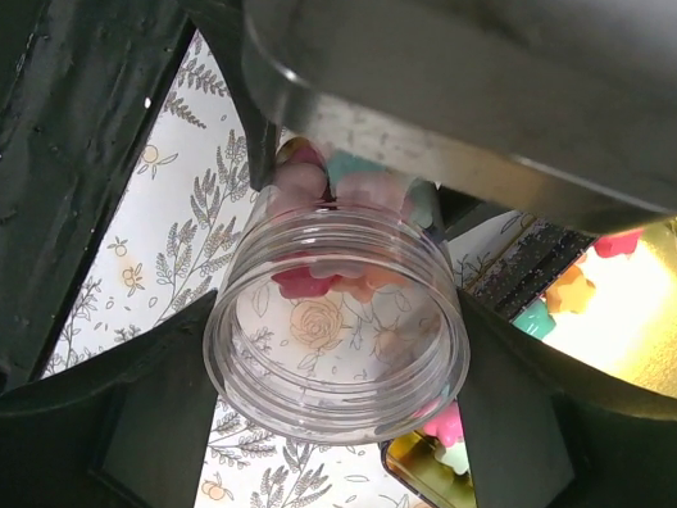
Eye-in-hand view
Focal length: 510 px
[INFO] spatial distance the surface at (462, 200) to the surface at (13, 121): 8.6 inches
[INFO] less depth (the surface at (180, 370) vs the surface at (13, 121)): The surface at (180, 370)
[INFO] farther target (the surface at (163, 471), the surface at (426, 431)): The surface at (426, 431)
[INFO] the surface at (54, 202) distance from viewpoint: 10.0 inches
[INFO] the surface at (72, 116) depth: 9.5 inches
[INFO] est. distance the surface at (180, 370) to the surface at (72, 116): 7.6 inches
